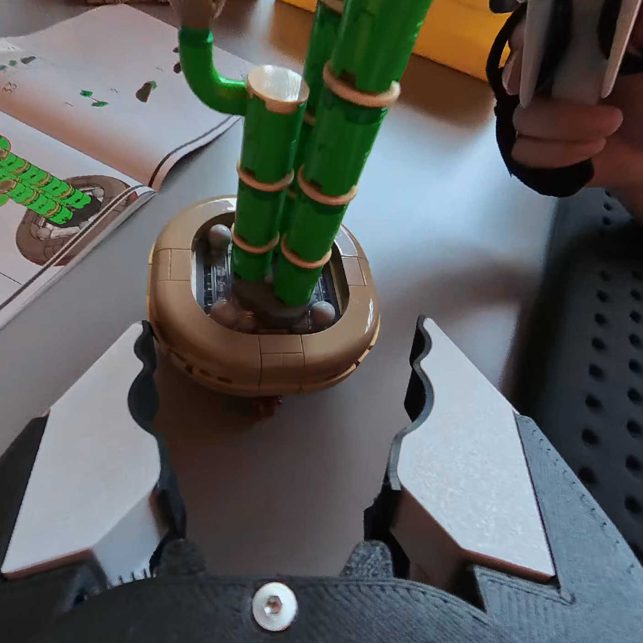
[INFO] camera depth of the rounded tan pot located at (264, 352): 131 millimetres
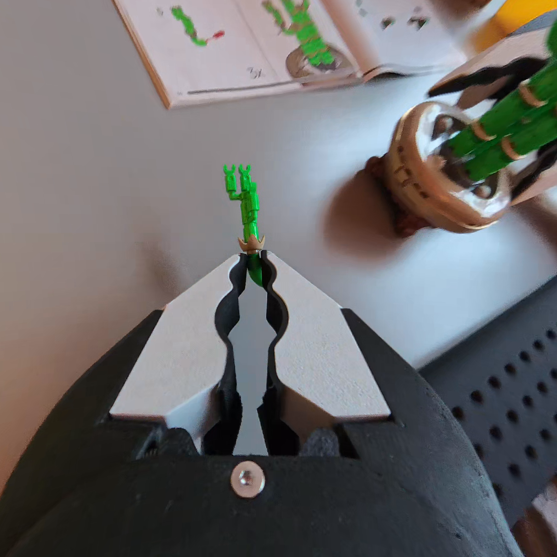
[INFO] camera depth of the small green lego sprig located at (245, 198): 139 millimetres
